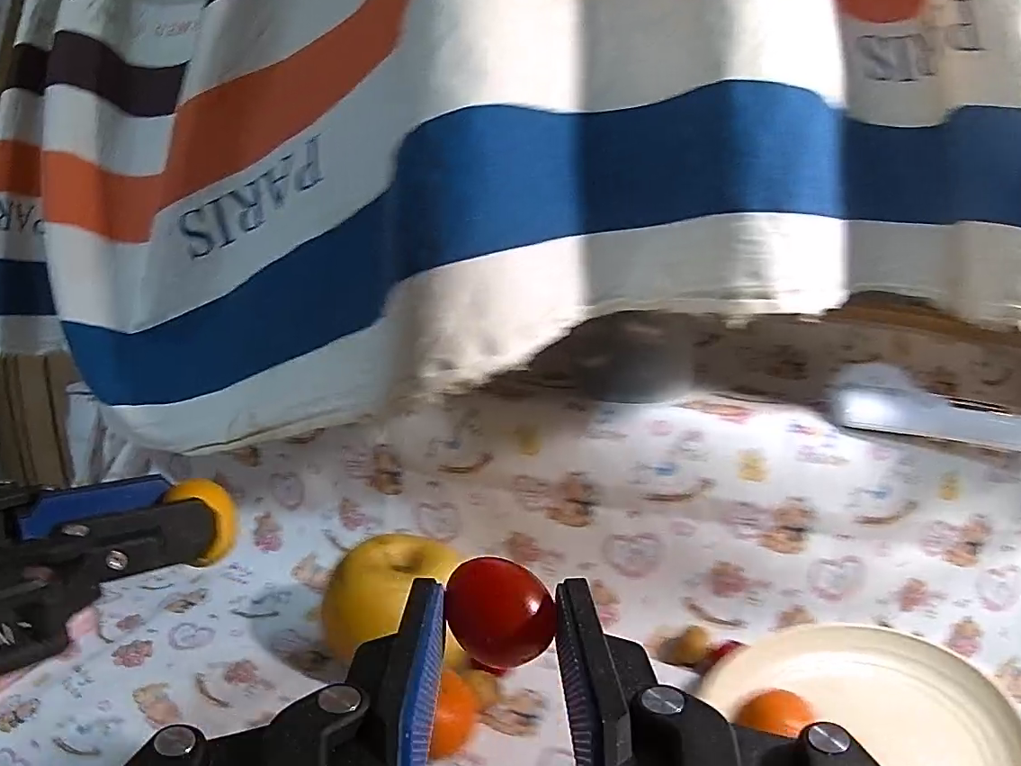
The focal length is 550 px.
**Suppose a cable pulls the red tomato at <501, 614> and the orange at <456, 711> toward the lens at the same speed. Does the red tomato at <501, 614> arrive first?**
yes

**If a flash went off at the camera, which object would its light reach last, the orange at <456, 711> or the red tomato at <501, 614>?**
the orange

